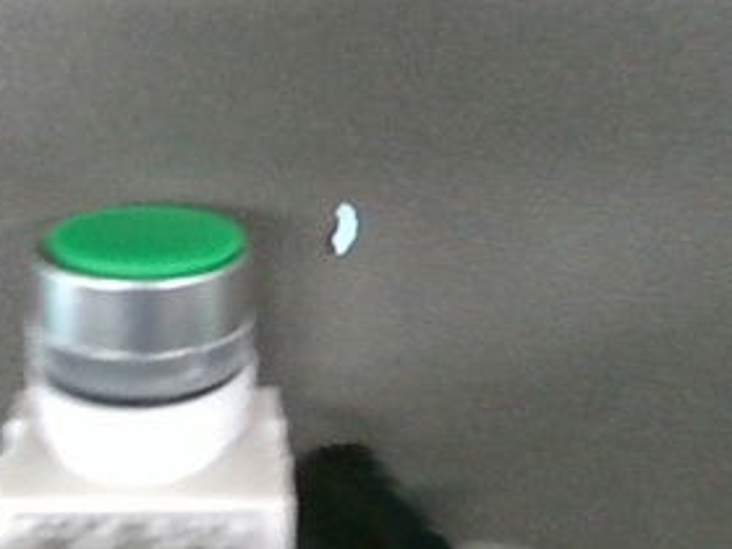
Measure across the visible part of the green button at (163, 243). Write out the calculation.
Actual span ≈ 2.5 cm
Endpoints: (43, 243), (244, 243)
Span in pixels = 244 - 43 = 201 px
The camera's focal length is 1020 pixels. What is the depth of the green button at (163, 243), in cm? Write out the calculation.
Depth = focal length · actual span / span in pixels = 1020 · 2.5 / 201 = 12.7 cm
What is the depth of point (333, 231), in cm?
14.2
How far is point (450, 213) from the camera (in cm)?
14.2
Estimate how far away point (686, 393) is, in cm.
15.1
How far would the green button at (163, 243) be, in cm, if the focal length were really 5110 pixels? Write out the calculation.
Depth = focal length · actual span / span in pixels = 5110 · 2.5 / 201 = 63.6 cm
